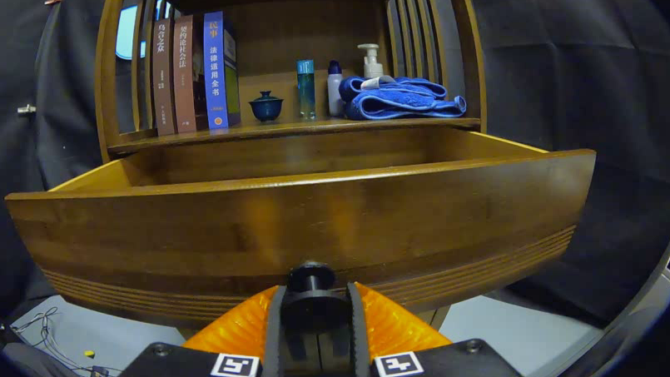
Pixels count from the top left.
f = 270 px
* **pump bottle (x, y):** (369, 61)
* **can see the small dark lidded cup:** yes
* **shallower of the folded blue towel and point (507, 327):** the folded blue towel
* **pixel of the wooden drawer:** (297, 229)
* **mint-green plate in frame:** no
